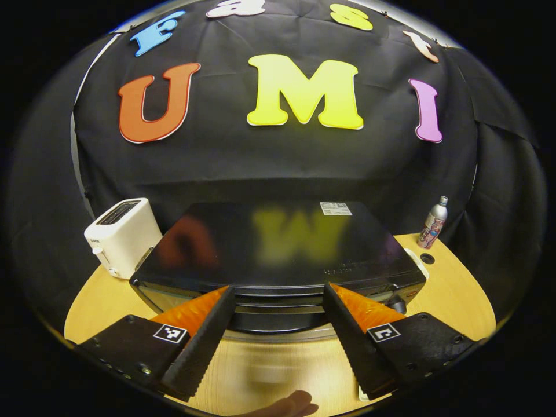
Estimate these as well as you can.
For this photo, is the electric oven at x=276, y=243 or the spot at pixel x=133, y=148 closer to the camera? the electric oven at x=276, y=243
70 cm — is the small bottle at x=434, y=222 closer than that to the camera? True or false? true
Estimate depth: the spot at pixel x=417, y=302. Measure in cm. 25.6 cm
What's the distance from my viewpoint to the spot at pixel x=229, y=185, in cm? 49.5 cm
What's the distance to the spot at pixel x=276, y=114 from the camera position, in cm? 43.6 cm
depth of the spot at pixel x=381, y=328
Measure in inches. 2.4 in
